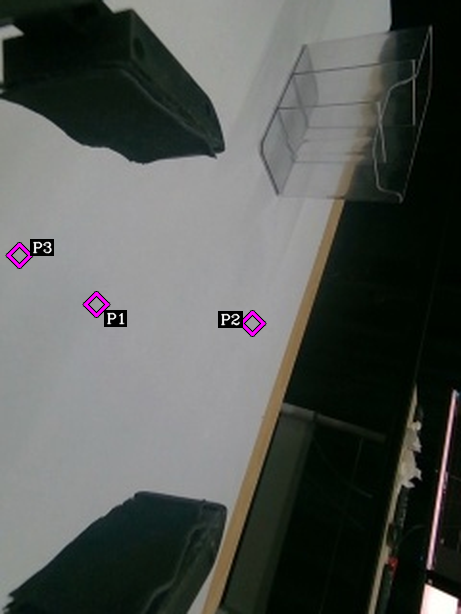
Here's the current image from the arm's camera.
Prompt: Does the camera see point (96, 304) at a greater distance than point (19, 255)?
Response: Yes.

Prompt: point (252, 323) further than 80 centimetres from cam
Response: No.

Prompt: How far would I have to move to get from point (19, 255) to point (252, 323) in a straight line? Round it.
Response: 22 centimetres.

